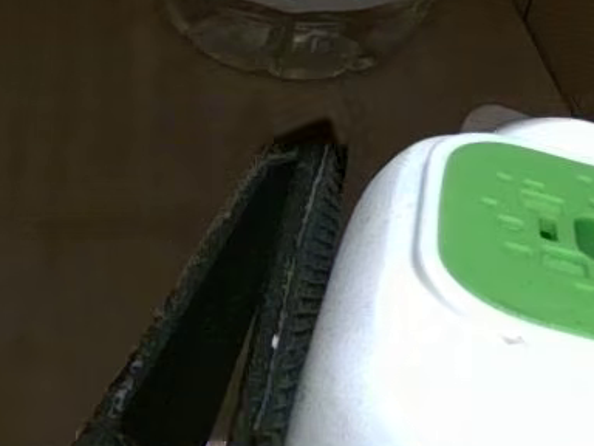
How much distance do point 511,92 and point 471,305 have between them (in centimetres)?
16.3

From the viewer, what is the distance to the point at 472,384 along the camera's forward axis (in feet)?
0.237

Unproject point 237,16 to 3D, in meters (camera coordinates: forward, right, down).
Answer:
(0.212, -0.012, -0.043)

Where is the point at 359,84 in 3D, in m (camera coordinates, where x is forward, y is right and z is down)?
(0.228, 0.015, -0.031)

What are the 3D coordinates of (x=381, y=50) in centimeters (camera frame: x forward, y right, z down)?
(22.5, 1.9, -3.9)

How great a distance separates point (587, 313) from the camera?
0.077m

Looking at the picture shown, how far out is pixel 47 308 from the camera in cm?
18.1

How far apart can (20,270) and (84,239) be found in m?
0.012

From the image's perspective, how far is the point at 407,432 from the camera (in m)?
0.072

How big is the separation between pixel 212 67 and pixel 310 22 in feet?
0.093

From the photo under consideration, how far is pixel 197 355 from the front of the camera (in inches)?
3.62

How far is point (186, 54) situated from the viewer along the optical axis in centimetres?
22.9

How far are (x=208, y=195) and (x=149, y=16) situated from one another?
2.22 inches

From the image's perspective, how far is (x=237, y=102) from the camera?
220 mm

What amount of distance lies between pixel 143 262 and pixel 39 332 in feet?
0.073

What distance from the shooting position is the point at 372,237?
0.086 meters

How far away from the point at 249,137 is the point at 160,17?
0.042m

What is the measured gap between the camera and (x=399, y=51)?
0.773 ft
